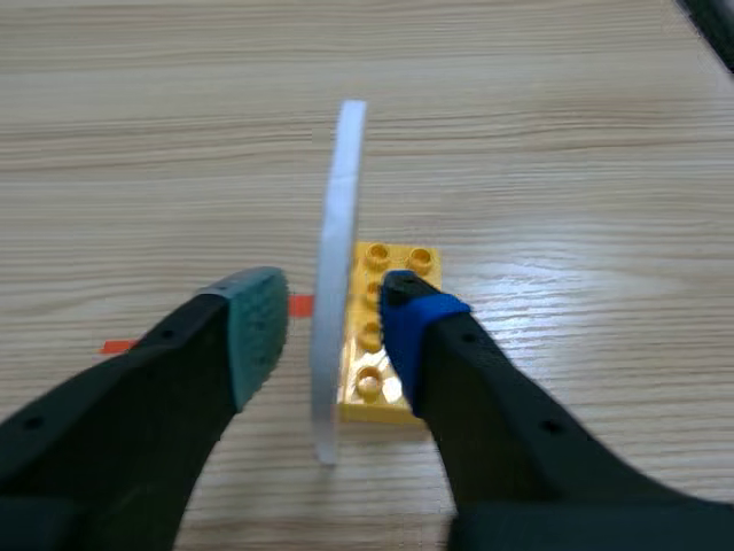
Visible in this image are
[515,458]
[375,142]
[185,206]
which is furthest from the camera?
[375,142]

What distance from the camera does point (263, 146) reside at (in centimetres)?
23.8

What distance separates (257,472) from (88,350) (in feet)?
0.28

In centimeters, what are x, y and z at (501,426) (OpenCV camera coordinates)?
(1.8, 2.1, 6.2)

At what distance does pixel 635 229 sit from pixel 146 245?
0.750ft

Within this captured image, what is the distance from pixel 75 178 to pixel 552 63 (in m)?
0.28

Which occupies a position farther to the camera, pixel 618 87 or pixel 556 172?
pixel 618 87

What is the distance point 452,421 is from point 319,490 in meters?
0.09

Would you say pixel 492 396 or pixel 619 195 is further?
pixel 619 195

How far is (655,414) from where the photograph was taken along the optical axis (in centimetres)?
16.5

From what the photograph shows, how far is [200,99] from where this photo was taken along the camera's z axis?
0.852 ft

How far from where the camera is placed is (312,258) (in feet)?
0.66

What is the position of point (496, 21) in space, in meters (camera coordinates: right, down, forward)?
(0.083, -0.172, 0.304)

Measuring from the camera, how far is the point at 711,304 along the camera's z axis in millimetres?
190

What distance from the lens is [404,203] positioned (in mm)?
217

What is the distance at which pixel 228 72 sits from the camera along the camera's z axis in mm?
272

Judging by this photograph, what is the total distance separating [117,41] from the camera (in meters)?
0.29

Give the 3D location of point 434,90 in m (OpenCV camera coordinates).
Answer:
(0.035, -0.108, 0.264)

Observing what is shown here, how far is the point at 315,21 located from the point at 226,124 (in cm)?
11.3

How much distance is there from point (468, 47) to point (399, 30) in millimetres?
48

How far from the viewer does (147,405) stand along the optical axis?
0.222 ft

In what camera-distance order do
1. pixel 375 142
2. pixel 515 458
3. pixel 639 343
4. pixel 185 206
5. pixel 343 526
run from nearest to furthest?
pixel 515 458
pixel 343 526
pixel 639 343
pixel 185 206
pixel 375 142

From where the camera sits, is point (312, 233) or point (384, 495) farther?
point (312, 233)
